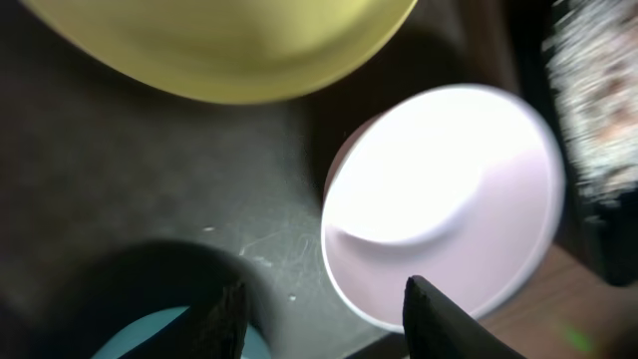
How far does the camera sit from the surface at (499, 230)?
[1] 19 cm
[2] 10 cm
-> 1
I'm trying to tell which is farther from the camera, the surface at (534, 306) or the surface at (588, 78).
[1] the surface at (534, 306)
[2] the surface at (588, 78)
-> 1
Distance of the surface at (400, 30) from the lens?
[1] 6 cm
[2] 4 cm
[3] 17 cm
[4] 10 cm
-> 3
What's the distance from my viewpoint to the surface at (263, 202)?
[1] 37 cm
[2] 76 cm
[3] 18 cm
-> 3
